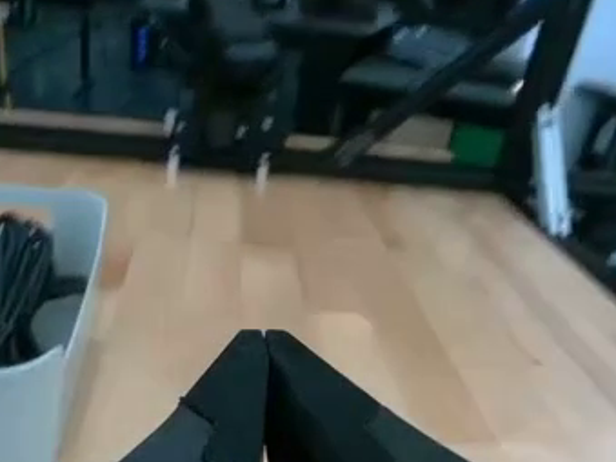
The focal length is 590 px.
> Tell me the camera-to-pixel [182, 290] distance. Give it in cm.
around 46.2 cm
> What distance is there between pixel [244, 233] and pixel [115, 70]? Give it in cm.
around 263.7 cm
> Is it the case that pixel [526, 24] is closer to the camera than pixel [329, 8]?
no
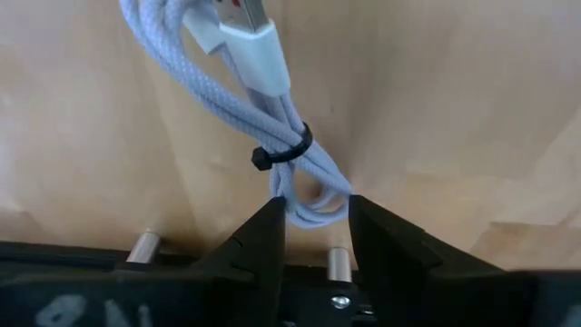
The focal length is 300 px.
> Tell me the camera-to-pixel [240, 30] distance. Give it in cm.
around 6.7 cm
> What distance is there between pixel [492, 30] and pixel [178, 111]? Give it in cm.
around 10.4 cm
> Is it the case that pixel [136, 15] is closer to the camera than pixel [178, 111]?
yes
